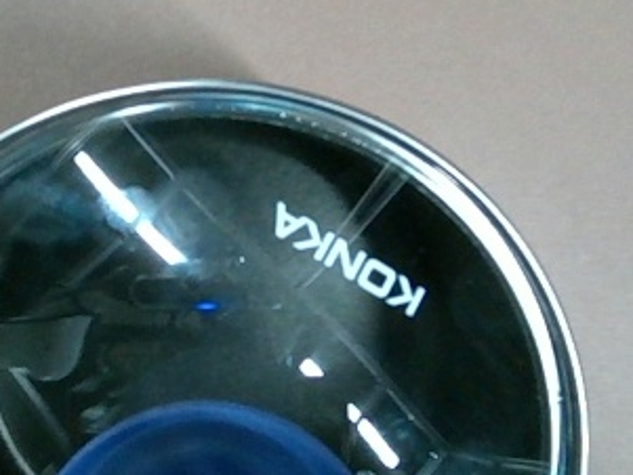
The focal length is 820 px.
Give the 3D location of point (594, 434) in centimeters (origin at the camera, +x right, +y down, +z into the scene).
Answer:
(9.4, 6.7, 28.3)

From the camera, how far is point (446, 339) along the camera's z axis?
0.195 metres

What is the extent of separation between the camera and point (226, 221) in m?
0.198

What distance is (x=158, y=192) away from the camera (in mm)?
187

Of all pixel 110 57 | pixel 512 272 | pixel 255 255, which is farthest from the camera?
pixel 110 57

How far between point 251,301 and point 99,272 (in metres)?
0.040

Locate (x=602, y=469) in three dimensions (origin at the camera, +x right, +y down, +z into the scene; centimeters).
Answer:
(9.8, 8.0, 28.5)

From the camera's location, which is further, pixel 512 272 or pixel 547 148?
pixel 547 148

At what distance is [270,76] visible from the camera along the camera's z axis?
0.254 m

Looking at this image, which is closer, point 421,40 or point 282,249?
point 282,249

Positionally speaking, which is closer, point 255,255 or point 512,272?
point 512,272

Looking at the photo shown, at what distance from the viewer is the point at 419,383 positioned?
0.202 meters

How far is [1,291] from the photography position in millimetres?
193

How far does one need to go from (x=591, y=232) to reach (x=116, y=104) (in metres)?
0.171

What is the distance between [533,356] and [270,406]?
0.069m

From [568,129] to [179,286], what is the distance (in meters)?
0.136

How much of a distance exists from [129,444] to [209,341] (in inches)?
3.57

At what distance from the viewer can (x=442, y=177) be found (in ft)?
0.571

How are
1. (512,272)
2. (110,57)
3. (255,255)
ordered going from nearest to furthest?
1. (512,272)
2. (255,255)
3. (110,57)

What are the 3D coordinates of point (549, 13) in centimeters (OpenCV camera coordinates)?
(7.3, -7.0, 26.1)

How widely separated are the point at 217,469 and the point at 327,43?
156 millimetres

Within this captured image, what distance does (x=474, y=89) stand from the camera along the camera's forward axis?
26.2cm

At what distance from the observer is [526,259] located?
178 mm
